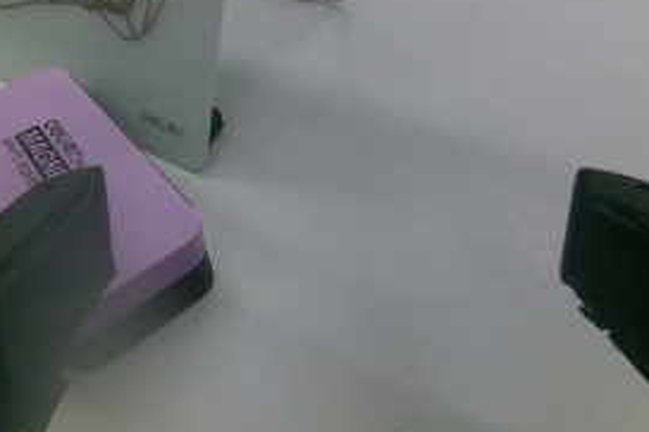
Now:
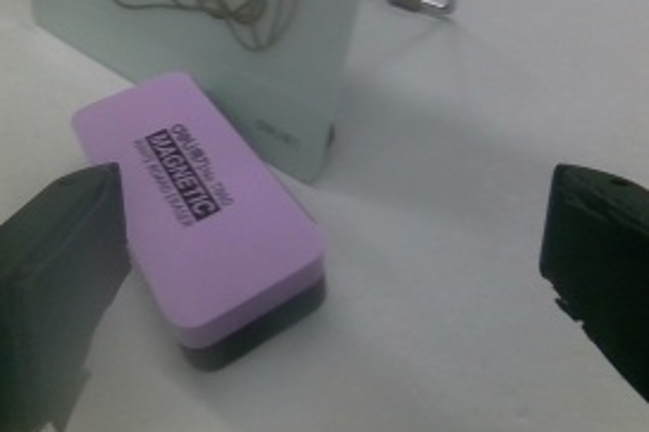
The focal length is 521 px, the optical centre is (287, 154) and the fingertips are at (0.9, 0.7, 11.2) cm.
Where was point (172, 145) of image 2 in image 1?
[44, 141]
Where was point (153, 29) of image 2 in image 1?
[28, 28]
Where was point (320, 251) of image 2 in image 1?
[197, 234]
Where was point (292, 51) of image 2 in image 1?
[167, 37]
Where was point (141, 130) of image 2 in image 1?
[12, 128]
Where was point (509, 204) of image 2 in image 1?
[405, 184]
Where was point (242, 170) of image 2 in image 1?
[118, 161]
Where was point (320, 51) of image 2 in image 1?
[194, 34]
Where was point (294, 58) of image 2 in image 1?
[170, 44]
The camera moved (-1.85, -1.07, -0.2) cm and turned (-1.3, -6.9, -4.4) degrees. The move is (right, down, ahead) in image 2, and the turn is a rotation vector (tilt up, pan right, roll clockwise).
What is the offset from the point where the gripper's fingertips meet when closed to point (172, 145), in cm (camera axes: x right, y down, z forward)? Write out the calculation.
Same point in image 1: (44, 141)
Lens distortion: small
Without the rotation = (44, 141) rotated by (1.3, 6.9, 4.4) degrees = (118, 115)
Parallax in x = 118 - 172 = -54 px
Pixels from centre = 118 - 287 = -169 px
Depth = (focal length · move right - pixels from centre · move ahead) / parallax = (521 · (-1.85) - (-169) · (-0.2)) / (-54) = (-963.85 - 33.8) / (-54) = -997.65 / (-54) = 18.5 cm
Right of the camera = (x - centre x) · depth / focal length = (172 - 287) · 18.5 / 521 = -4.1 cm
Down from the camera = (y - centre y) · depth / focal length = (145 - 154) · 18.5 / 521 = -0.3 cm
Offset = (right, down, depth) - fingertips = (-4.1, -0.3, 18.5) - (0.9, 0.7, 11.2) = (-5.0, -1.0, 7.3) cm
Between the fingers? no
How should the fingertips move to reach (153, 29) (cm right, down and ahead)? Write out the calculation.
Same point in image 1: (28, 28)
Lens distortion: small
Without the rotation = (28, 28) rotated by (1.3, 6.9, 4.4) degrees = (111, 6)
Parallax in x = 111 - 153 = -42 px
Pixels from centre = 111 - 287 = -176 px
Depth = (focal length · move right - pixels from centre · move ahead) / parallax = (521 · (-1.85) - (-176) · (-0.2)) / (-42) = (-963.85 - 35.2) / (-42) = -999.05 / (-42) = 23.8 cm
Right of the camera = (x - centre x) · depth / focal length = (153 - 287) · 23.8 / 521 = -6.1 cm
Down from the camera = (y - centre y) · depth / focal length = (29 - 154) · 23.8 / 521 = -5.7 cm
Offset = (right, down, depth) - fingertips = (-6.1, -5.7, 23.8) - (0.9, 0.7, 11.2) = (-7.0, -6.4, 12.6) cm
Between the fingers? no
